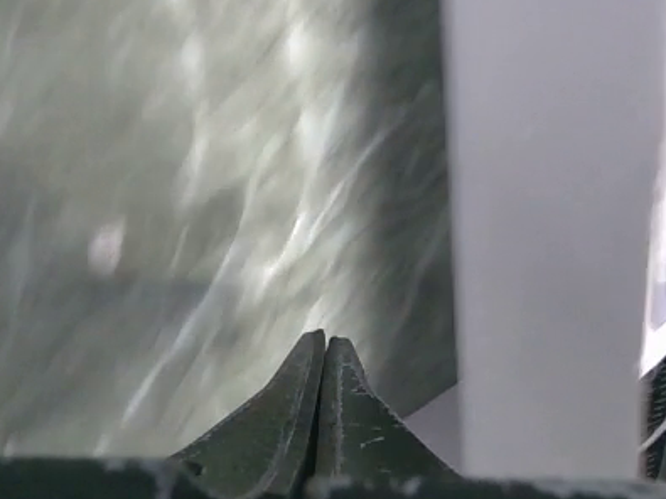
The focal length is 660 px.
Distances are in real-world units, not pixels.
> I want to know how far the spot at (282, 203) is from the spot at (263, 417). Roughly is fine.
97 mm.
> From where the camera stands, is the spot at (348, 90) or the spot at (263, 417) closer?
The spot at (263, 417).
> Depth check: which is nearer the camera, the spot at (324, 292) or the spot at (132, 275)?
The spot at (132, 275).
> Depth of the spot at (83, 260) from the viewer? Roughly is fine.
145 mm.
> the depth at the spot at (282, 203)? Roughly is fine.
184 mm.
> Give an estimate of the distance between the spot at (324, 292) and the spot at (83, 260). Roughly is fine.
81 mm.
